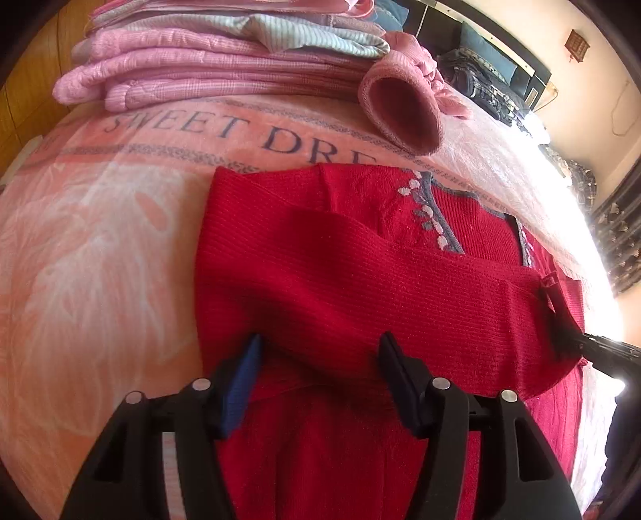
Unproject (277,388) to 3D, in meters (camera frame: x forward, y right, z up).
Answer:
(0.106, -0.020, -0.055)

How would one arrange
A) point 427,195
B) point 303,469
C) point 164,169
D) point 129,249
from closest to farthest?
point 303,469, point 129,249, point 164,169, point 427,195

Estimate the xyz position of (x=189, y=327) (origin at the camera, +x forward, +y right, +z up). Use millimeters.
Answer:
(114, -69, -29)

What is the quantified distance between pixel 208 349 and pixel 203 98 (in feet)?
0.904

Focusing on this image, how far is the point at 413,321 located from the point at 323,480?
0.101 metres

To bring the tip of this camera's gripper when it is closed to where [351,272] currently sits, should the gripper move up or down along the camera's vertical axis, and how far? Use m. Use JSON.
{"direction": "up", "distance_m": 0.035}

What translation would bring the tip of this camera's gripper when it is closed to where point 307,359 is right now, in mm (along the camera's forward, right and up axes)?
(-18, -5, -7)

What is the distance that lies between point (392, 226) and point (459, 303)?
76 millimetres

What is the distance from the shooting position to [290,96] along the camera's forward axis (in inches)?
9.89

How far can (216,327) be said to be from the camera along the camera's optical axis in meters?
0.112

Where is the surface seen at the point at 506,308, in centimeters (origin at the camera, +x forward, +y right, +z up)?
(15.4, 15.0, -2.9)

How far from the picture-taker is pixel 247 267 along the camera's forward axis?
0.410 feet

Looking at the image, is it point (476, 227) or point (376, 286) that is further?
point (476, 227)

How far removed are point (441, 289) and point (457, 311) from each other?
0.018m

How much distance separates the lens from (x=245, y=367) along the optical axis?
3.52 inches

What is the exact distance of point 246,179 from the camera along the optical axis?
5.94 inches

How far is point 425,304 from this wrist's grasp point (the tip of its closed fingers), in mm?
68

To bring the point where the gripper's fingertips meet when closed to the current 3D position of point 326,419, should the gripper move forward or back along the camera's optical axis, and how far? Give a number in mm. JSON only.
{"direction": "back", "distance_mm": 25}

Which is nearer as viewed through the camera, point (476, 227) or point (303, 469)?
point (303, 469)

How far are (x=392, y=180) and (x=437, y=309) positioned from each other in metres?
0.121

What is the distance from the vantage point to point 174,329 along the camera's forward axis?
111 mm

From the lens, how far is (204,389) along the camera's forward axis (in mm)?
71

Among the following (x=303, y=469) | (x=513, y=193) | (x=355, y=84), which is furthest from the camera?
(x=513, y=193)

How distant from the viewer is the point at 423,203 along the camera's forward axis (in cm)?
19.9

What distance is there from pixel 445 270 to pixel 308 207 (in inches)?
4.19

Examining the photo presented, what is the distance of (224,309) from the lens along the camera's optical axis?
0.380 feet

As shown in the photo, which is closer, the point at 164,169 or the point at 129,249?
the point at 129,249
